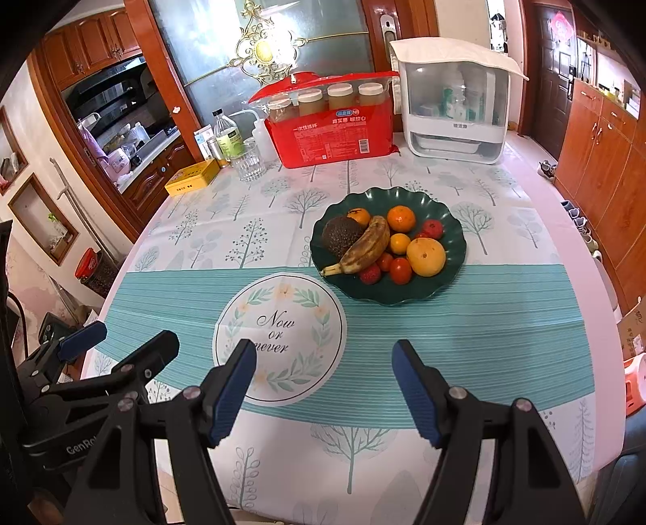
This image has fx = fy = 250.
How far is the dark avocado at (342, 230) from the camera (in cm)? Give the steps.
Physical size ~ 6.0 cm
Opposite edges: (326, 249), (353, 218)
Apparent size = sqrt((353 - 326)**2 + (249 - 218)**2) = 41 px
Distance = focal length * physical size / apparent size = 250 * 6.0 / 41 = 36.6 cm
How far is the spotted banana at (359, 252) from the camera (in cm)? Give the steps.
Physical size ~ 3.3 cm
Opposite edges: (352, 245), (371, 264)
Apparent size = sqrt((371 - 352)**2 + (264 - 245)**2) = 27 px
Distance = focal length * physical size / apparent size = 250 * 3.3 / 27 = 30.6 cm
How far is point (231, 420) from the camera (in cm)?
7.5
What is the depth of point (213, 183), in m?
0.655
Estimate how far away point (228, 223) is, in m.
0.508
